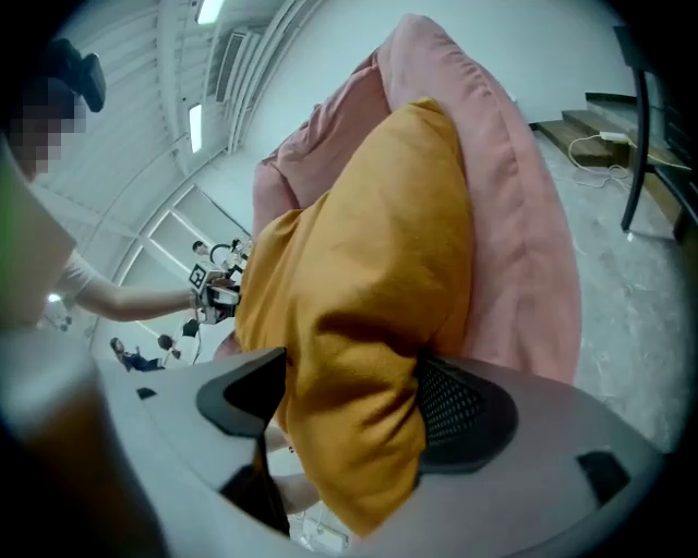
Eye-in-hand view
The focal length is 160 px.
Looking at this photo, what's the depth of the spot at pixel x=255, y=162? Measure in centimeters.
Close to 344.7 cm.
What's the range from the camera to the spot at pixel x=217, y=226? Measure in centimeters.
325.6 cm from the camera.
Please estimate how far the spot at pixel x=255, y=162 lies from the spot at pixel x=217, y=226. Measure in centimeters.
It's about 188.3 cm.
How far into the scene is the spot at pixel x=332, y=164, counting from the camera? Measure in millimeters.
Somewhere near 321 mm.
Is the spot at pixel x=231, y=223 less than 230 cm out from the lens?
no
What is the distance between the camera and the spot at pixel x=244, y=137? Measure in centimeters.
It's 284.2 cm away.
